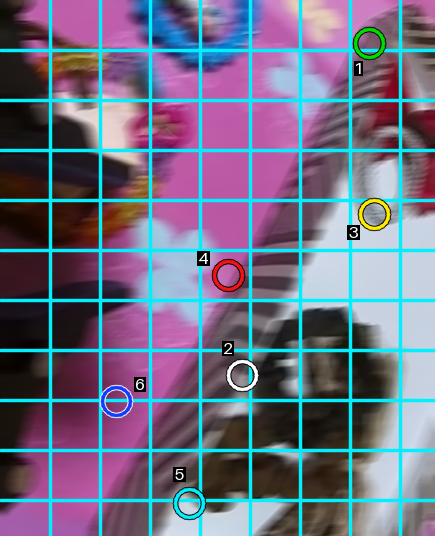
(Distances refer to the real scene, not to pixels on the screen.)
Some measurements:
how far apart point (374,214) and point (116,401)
approx. 0.158m
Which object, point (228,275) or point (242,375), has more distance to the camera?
point (228,275)
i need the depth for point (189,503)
approx. 0.151m
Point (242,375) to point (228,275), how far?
approx. 0.051m
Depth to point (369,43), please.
approx. 0.188m
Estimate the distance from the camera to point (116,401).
approx. 0.136m
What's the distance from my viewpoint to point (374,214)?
approx. 0.199m
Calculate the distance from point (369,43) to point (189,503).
approx. 0.257m
